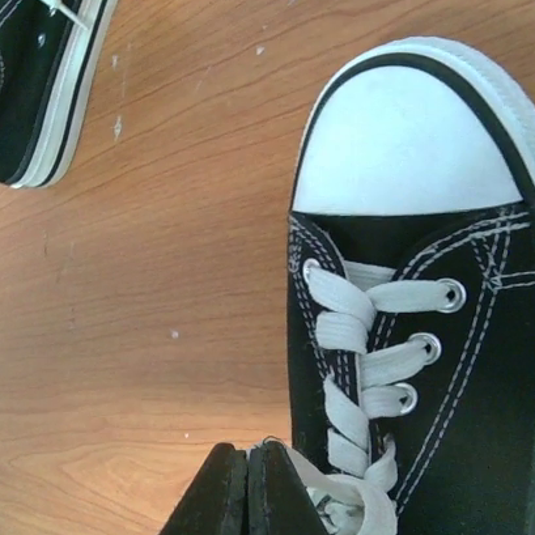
<question>If you ran np.flipud on the photo, which side would the shoe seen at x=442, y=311 appear on, left or right?
1: left
2: right</question>
<answer>2</answer>
<question>Which border of the frame, left or right, lies furthest from the shoe?
1: left
2: right</question>
<answer>1</answer>
